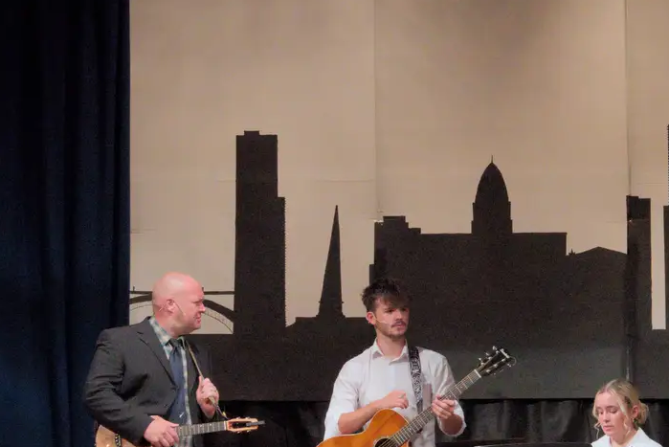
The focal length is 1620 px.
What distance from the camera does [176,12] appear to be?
25.2 ft

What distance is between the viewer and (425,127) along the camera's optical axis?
7.41 m

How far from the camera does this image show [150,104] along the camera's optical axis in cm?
763

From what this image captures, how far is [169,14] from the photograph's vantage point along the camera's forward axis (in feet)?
25.2

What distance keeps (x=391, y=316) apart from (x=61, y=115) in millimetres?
2034

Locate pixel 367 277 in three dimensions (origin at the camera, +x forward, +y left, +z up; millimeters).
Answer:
(7339, -151, -242)

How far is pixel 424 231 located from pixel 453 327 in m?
0.46

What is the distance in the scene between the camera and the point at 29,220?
7663mm

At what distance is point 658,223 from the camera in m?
7.17

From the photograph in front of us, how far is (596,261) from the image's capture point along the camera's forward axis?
718 centimetres

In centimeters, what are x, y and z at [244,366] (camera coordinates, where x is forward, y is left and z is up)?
(733, 40, -64)

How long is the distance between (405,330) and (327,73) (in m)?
1.46

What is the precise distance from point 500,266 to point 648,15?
1.32 m

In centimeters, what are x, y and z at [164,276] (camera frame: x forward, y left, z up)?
(703, 72, -23)

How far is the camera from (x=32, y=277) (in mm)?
7594

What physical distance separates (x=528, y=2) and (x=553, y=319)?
1.46m

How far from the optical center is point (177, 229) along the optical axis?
7.51 m

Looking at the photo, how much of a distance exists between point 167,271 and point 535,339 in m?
1.71
